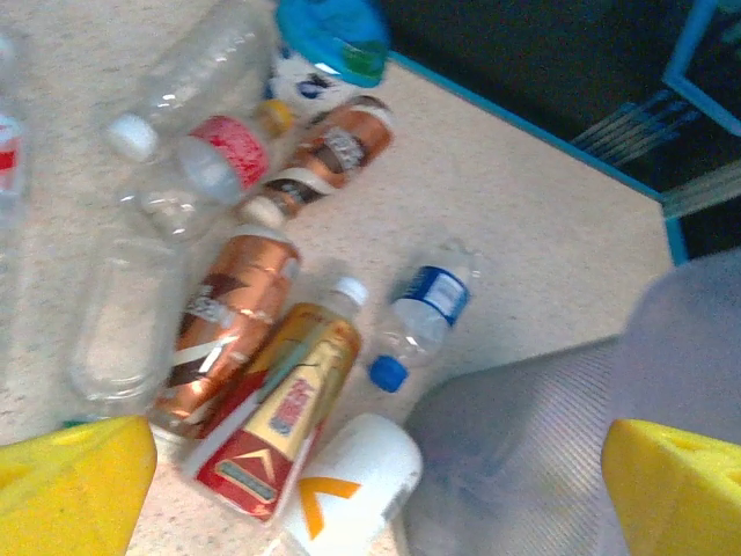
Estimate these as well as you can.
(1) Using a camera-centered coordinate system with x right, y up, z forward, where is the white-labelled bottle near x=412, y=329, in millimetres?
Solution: (36, -44, 385)
